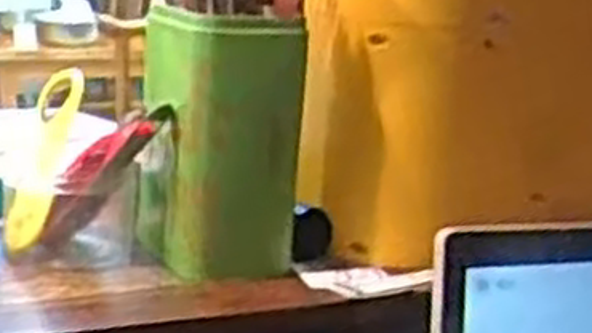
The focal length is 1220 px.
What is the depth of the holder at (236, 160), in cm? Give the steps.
Opposite edges: (225, 16), (212, 281)
True span ≈ 16.6 cm
Apparent span = √((225 - 212)² + (281 - 16)²) = 265 px
Depth = focal length × true span / apparent span = 1220 × 16.6 / 265 = 76.4 cm
